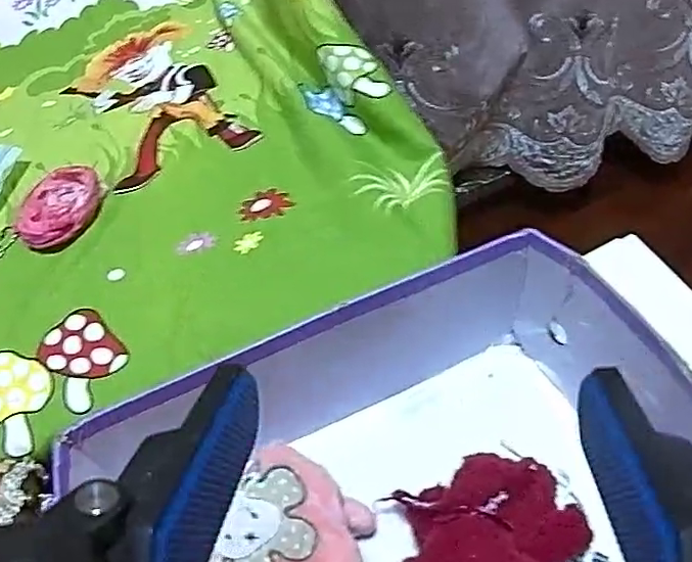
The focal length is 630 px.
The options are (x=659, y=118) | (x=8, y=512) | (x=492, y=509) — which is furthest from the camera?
(x=659, y=118)

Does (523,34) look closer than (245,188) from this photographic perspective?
No

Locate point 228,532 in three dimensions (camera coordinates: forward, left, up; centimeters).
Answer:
(30.8, 6.3, -13.2)

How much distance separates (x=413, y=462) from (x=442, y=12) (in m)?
0.635

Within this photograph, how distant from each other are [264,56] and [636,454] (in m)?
0.473

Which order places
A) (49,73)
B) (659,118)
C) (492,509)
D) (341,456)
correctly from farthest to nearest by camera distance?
(659,118), (49,73), (341,456), (492,509)

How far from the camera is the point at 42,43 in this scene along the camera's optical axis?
623 mm

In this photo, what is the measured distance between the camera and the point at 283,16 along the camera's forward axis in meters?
0.488

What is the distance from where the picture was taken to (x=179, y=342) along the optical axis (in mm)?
345

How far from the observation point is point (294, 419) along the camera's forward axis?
392mm

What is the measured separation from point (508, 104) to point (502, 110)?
15 millimetres

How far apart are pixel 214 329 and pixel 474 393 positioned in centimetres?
18.2

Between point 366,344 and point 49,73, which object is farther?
point 49,73

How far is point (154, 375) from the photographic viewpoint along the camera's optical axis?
1.089 ft

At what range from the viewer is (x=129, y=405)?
31.5 centimetres

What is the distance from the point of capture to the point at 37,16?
65.0cm

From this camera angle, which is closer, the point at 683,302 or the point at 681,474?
the point at 681,474

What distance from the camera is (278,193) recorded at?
0.411 metres

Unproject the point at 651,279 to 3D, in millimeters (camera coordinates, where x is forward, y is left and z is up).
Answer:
(456, -239, -3)

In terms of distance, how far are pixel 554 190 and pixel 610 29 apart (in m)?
0.339

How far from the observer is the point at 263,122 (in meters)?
0.468

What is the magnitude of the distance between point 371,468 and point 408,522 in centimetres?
5.3

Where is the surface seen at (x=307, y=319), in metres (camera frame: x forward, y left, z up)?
(0.334, 0.021, -0.020)
